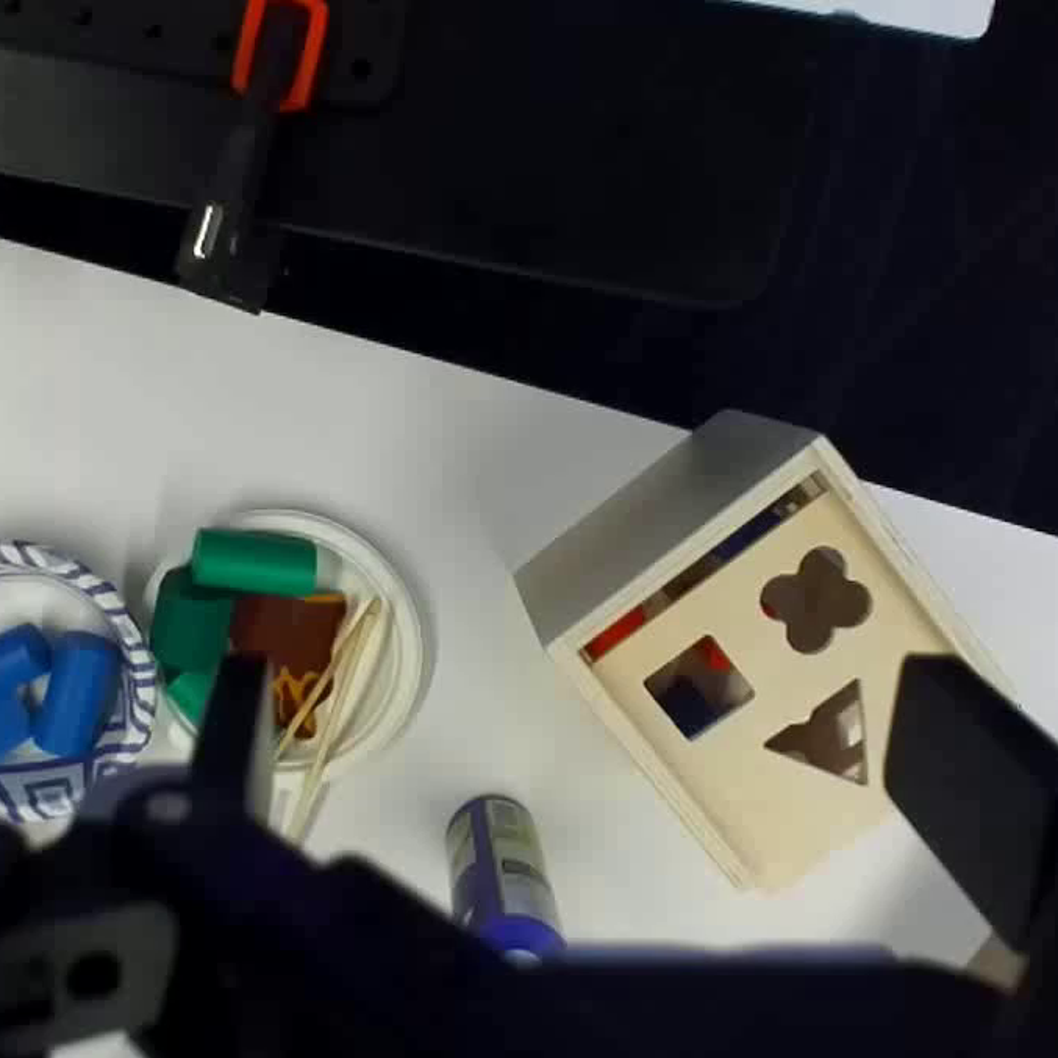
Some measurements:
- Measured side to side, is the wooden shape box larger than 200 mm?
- nope
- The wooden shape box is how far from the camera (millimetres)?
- 498 mm
